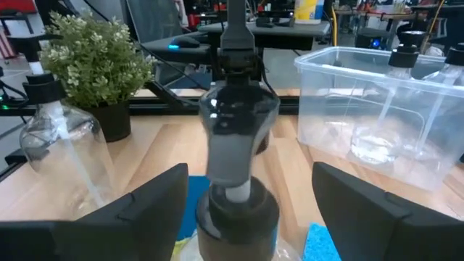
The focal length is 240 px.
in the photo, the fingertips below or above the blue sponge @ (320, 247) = above
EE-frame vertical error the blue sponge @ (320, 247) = 13 cm down
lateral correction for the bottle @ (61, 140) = left
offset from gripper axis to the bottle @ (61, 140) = 18 cm left, 4 cm down
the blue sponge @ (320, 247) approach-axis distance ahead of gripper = 8 cm
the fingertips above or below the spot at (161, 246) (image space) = above
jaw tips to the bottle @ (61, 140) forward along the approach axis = 12 cm
